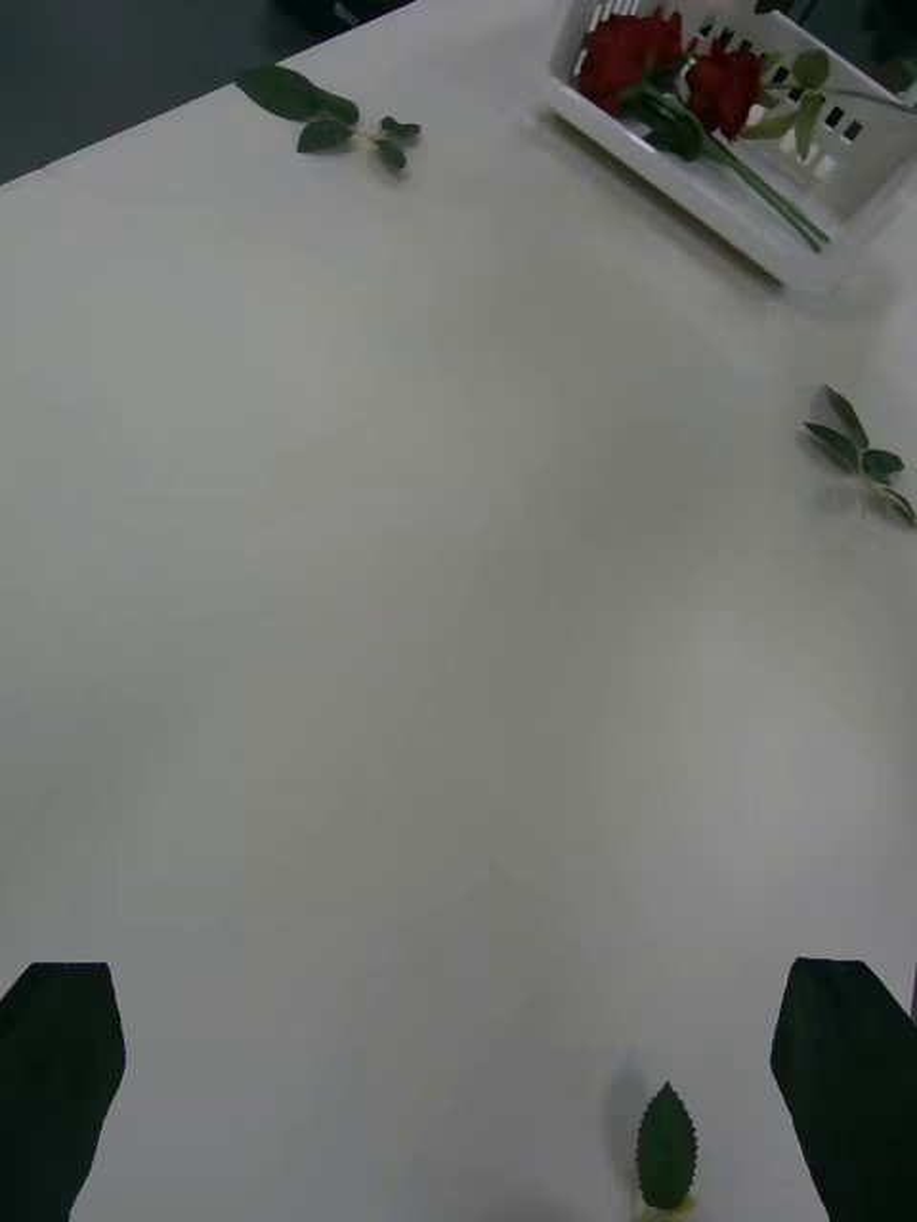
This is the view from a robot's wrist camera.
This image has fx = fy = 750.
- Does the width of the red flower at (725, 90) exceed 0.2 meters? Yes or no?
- no
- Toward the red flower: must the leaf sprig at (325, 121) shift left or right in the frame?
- right
